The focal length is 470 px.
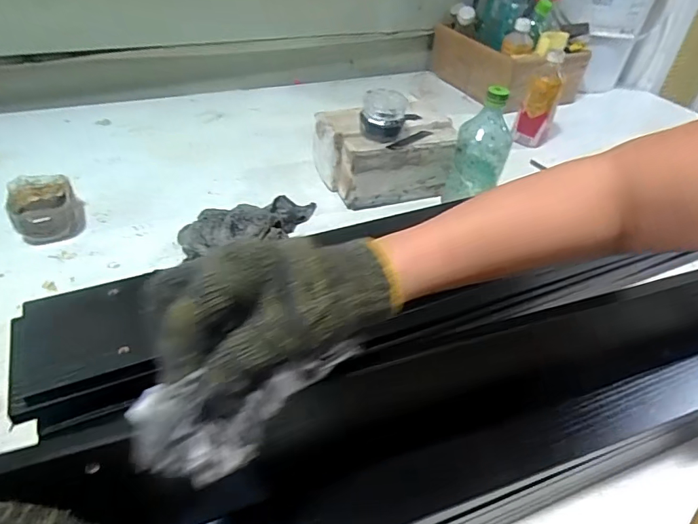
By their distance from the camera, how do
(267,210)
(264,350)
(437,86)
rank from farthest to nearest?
(437,86), (267,210), (264,350)

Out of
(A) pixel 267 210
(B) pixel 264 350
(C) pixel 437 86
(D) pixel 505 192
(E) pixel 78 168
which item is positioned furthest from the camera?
(C) pixel 437 86

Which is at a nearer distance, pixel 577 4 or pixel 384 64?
pixel 577 4

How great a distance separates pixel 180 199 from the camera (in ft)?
2.466

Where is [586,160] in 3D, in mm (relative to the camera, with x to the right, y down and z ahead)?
(167, -72, 331)

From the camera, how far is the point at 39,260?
0.614m

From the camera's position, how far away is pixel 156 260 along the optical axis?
2.082 ft

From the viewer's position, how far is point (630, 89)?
51.71 inches

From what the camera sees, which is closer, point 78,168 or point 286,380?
point 286,380

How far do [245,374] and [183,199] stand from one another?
577mm

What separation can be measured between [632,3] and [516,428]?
3.947ft

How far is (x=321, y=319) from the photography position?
0.245 metres

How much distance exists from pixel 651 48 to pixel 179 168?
4.064 feet

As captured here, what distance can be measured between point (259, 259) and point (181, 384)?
0.071 m

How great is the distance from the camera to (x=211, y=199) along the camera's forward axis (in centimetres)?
76.4

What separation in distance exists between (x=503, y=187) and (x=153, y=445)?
0.265 meters

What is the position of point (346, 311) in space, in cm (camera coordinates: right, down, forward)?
(-0.2, 2.7, 25.4)

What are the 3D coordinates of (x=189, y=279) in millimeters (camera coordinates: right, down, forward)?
(-85, 9, 251)

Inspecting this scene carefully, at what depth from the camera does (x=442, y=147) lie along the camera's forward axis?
0.757m

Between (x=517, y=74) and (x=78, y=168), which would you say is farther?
(x=517, y=74)

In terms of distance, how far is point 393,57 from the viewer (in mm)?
1335

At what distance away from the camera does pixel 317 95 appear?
3.889ft

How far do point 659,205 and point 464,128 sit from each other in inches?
17.21
